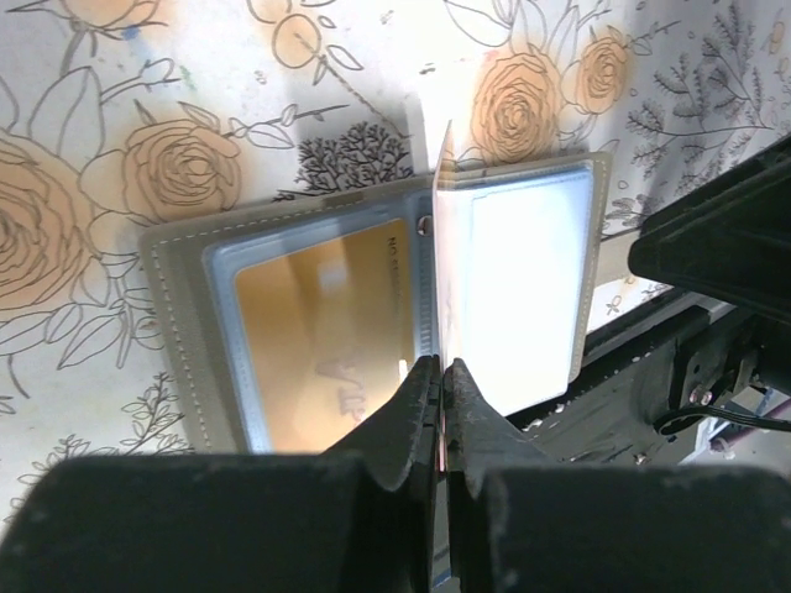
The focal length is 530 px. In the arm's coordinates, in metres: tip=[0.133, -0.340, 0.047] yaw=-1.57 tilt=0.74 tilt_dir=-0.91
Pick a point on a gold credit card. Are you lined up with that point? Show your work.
Gold credit card: at (323, 297)
Where the gripper would land if it went straight down: (386, 327)
Gap right in the picture ≈ -0.020 m
Gap up in the picture ≈ 0.016 m
Picture right, in the arm's axes = (cos(yaw), sin(yaw)) = (cos(-1.57), sin(-1.57)) = (0.001, -1.000)
Picture up, in the arm's axes = (-sin(yaw), cos(yaw)) = (1.000, 0.001)
Move = gap right · picture right + gap up · picture up = -0.020 · (0.001, -1.000) + 0.016 · (1.000, 0.001) = (0.016, 0.020) m
New position = tip + move = (0.133, -0.340) + (0.016, 0.020) = (0.149, -0.320) m
Distance to move = √(0.016² + 0.020²) = 0.026 m
Lined up (within 0.02 m)? 0.026 ≥ 0.02, so no
